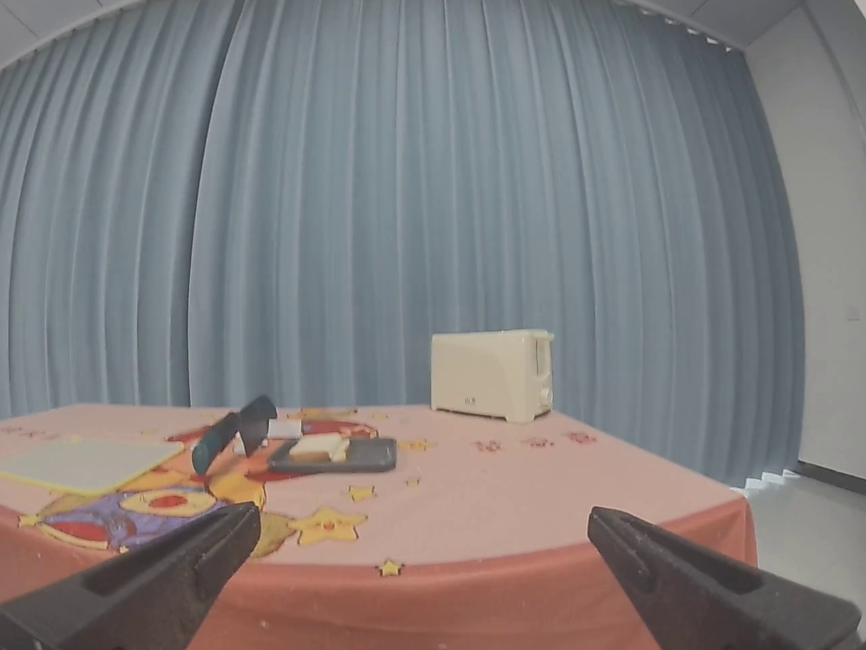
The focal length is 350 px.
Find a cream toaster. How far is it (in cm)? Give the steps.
Location: (483, 372)
Edge pixels: (431, 374), (550, 376)
Size in pixels = √((550 - 431)² + (376 - 374)²) = 119 px
Real size ≈ 23.7 cm
Distance from the camera = focal length · real size / size in pixels = 350 · 23.7 / 119 = 69.7 cm
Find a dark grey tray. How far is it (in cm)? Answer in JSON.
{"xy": [370, 455], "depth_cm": 42.3}
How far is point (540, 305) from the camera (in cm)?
134.0
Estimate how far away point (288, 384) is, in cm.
124.4
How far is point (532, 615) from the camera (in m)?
0.20
